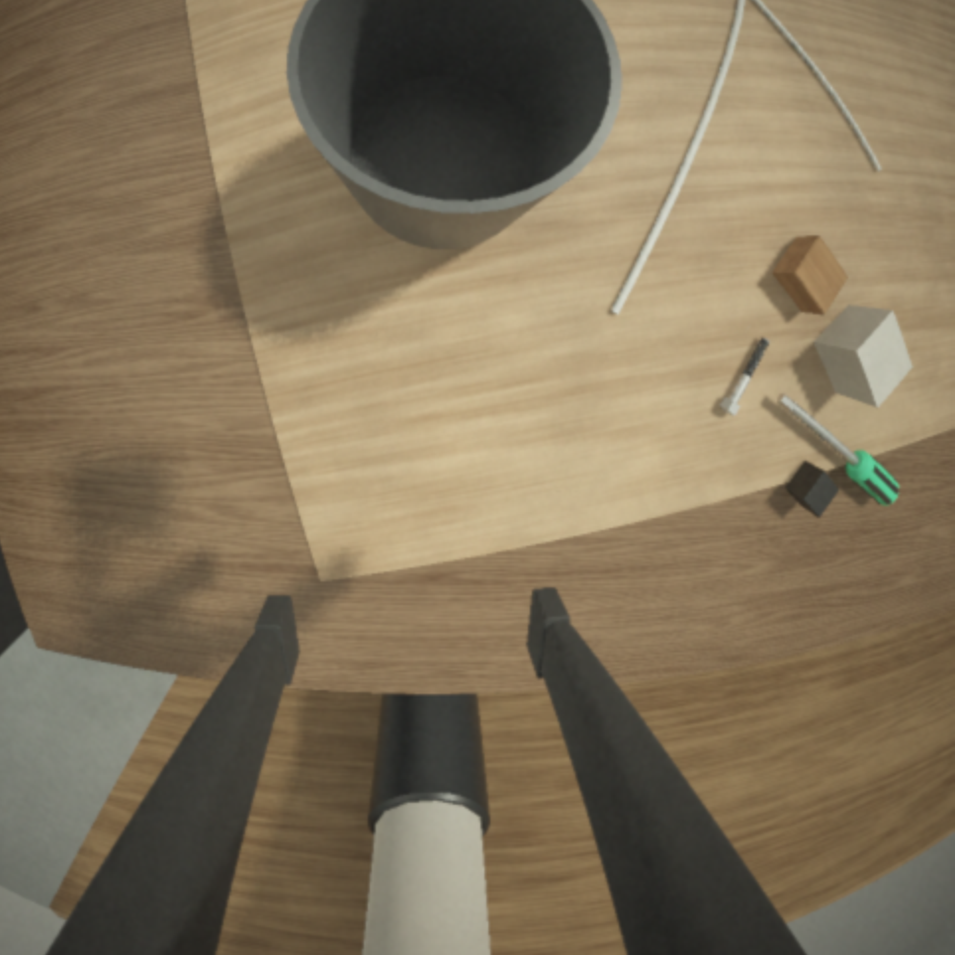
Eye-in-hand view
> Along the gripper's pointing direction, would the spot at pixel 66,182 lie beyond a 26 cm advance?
Nope.
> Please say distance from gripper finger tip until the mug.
About 22.2 cm straight-line.
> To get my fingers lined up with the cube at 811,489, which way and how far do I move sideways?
Should be 22.1 cm right.
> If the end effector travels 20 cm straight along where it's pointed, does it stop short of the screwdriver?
Nope.
